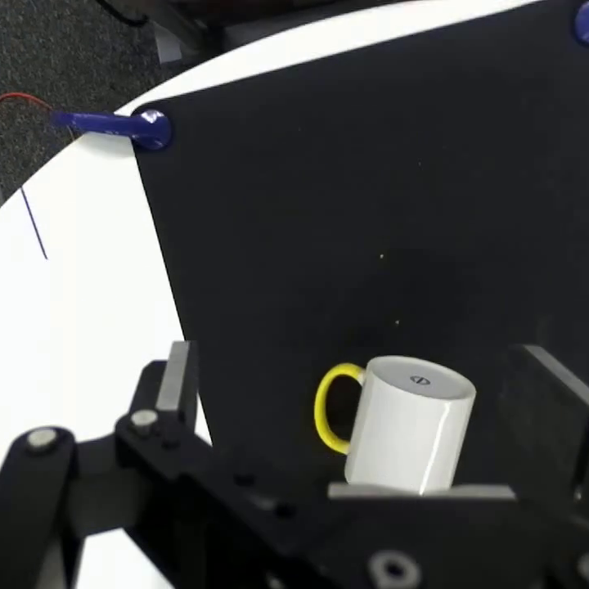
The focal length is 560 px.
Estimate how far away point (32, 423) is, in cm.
53.1
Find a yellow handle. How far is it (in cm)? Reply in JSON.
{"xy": [346, 369], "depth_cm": 45.5}
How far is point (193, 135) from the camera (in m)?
0.444
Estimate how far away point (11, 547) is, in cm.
8.1
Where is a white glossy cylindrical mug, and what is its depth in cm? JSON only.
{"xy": [415, 399], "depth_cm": 39.2}
